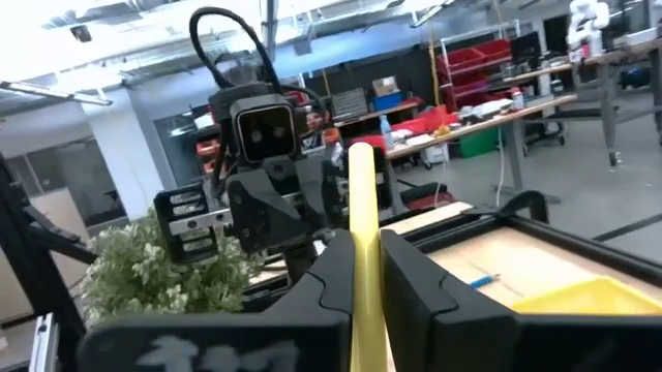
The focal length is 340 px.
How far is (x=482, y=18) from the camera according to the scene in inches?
192.18

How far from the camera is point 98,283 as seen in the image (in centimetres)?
34.3

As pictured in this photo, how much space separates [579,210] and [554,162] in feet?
4.509

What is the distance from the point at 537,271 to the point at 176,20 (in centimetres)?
447.8

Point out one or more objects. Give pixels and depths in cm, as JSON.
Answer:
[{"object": "yellow pencil", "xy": [362, 259], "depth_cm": 9.5}]

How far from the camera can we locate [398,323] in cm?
7.7

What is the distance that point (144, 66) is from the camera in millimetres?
4449

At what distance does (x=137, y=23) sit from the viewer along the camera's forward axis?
373.8cm

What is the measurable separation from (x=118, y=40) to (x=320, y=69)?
249.6cm

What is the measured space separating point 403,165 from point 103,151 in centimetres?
434.3

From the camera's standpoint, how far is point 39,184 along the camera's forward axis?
173.65 inches

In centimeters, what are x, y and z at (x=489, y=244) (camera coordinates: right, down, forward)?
(26.1, 9.6, 55.2)

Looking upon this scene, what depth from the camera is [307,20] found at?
4.517 metres

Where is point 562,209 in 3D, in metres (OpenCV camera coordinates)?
(1.715, 0.168, 2.469)

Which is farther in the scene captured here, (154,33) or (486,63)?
(486,63)

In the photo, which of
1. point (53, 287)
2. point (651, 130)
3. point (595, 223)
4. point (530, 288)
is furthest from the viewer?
point (651, 130)

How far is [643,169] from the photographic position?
2.748 m

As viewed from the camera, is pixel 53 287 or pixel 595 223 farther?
pixel 595 223
